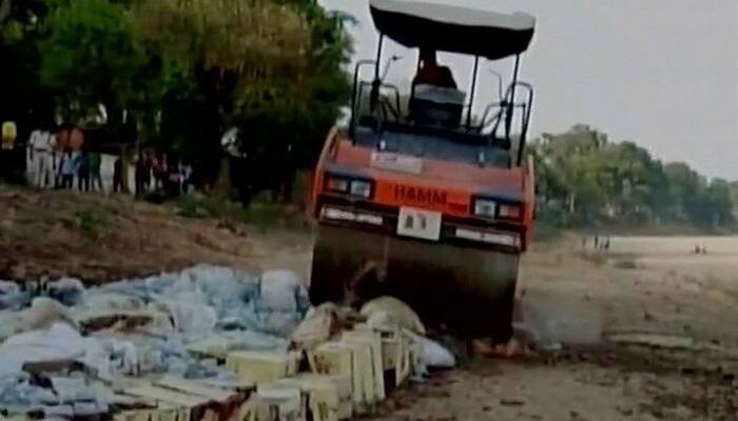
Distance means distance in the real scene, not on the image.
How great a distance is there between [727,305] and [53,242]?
29.3 ft

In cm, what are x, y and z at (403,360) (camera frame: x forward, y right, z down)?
(794, 19, 82)

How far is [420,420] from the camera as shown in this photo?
22.7 ft

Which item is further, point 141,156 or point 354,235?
point 141,156

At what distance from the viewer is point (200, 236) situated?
19.3 meters

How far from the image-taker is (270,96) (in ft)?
85.5

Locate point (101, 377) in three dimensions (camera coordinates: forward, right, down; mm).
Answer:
(5762, -1059, 662)

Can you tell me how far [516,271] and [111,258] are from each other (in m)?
6.65

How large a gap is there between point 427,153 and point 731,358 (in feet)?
10.8

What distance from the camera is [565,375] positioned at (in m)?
9.16

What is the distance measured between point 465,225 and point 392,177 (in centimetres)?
55

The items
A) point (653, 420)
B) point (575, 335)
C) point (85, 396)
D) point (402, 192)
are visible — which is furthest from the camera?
point (575, 335)

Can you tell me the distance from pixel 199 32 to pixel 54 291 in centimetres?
1591

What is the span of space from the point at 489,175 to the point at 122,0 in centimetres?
2134

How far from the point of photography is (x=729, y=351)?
12.1 meters

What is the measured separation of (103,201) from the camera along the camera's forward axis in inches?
796

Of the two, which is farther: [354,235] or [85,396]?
[354,235]

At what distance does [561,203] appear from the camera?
4284 centimetres

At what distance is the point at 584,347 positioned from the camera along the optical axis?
11.1 metres

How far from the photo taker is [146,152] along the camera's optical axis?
90.0 ft

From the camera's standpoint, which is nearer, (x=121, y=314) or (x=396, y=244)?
(x=121, y=314)

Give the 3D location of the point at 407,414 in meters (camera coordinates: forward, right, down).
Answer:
(7.06, 0.19, 0.99)

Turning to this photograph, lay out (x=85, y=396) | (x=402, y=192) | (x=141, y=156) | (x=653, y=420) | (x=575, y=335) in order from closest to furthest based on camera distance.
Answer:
1. (x=85, y=396)
2. (x=653, y=420)
3. (x=402, y=192)
4. (x=575, y=335)
5. (x=141, y=156)
